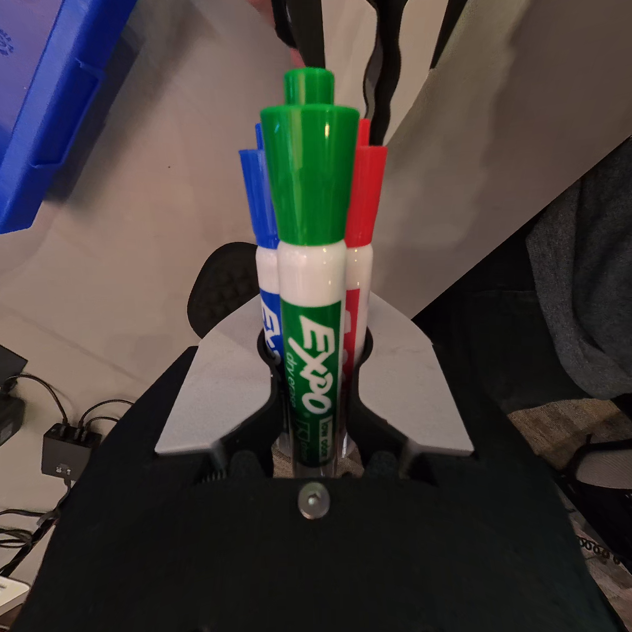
Using depth, how far is the point at column 123, row 279 from the point at column 226, row 142? Answer: 17.2 cm
Is the point at column 55, row 262 nearer than 10 cm to the camera or not? Answer: no
camera to the point at column 226, row 142 distance pls Answer: 22.3 cm
Can you tell if the point at column 240, row 393 is closer to the camera than the point at column 51, row 200? Answer: yes
Camera distance of the point at column 36, row 90? Answer: 16.4 cm
What depth does the camera see the point at column 556, row 433 at? Answer: 146.0 cm
